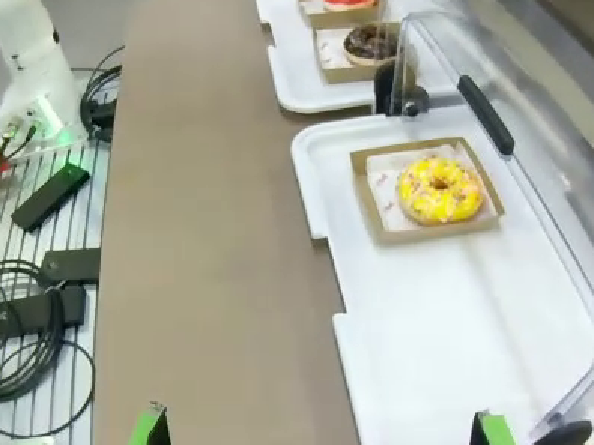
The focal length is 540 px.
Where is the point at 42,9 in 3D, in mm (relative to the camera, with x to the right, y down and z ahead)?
(-466, -404, 887)

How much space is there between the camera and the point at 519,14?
266.5 cm

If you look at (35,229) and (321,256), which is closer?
(321,256)

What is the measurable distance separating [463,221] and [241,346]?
0.875 feet

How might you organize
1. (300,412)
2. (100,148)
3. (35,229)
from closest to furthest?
(300,412)
(35,229)
(100,148)

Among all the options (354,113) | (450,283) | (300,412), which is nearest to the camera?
(300,412)

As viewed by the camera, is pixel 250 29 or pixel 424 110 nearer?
pixel 424 110

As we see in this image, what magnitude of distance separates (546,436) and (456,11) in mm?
455

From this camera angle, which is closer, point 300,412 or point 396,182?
point 300,412

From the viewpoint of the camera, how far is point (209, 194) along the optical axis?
65.7 cm

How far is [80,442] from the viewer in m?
0.602

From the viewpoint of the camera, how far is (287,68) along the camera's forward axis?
804mm

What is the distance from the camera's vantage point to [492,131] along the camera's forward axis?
1.280 feet

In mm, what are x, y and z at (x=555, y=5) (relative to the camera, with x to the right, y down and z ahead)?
(308, -267, 571)

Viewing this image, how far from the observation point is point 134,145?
2.433ft

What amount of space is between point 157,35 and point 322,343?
0.708 meters

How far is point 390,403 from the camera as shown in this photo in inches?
17.87

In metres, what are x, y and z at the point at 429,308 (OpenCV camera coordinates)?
(0.129, 0.083, 0.515)

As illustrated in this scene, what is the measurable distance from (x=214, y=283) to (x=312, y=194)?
146 mm

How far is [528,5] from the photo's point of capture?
2738mm

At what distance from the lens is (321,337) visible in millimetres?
514

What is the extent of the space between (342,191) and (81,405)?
1.398 ft

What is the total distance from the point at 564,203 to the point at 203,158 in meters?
0.472
